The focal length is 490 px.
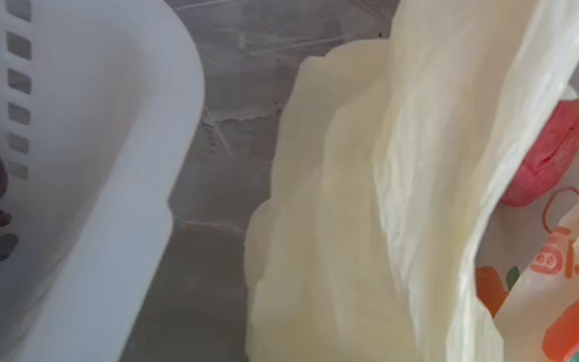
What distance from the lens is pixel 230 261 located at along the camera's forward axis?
0.244 meters

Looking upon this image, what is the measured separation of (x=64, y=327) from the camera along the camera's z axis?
4.77 inches

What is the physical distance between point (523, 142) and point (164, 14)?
0.385ft

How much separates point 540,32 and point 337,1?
27.1 cm

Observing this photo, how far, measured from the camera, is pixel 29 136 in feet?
0.662

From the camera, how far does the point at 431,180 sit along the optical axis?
0.087 m

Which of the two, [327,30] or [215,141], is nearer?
[215,141]

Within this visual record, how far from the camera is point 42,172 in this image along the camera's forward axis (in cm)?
21.3

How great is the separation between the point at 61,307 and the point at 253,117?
0.555 ft

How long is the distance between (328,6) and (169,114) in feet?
0.688

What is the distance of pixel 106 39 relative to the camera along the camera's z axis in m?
0.163

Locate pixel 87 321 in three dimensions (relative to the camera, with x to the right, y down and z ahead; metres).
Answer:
(-0.040, 0.028, 0.123)

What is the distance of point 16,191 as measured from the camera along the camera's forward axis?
0.226 m

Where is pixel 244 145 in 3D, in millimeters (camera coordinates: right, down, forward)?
(-19, -17, 271)

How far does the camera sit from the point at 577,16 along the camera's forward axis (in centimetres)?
7.5

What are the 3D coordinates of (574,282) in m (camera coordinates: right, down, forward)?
(0.120, 0.042, 0.185)

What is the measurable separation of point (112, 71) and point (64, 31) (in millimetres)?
15

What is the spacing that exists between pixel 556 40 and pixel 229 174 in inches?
7.91

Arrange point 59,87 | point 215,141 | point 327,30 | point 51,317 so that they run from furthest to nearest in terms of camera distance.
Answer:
point 327,30 → point 215,141 → point 59,87 → point 51,317

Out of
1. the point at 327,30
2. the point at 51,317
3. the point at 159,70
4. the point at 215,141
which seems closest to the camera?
the point at 51,317

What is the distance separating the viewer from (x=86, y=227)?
0.438 feet

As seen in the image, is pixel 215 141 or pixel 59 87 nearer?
pixel 59 87
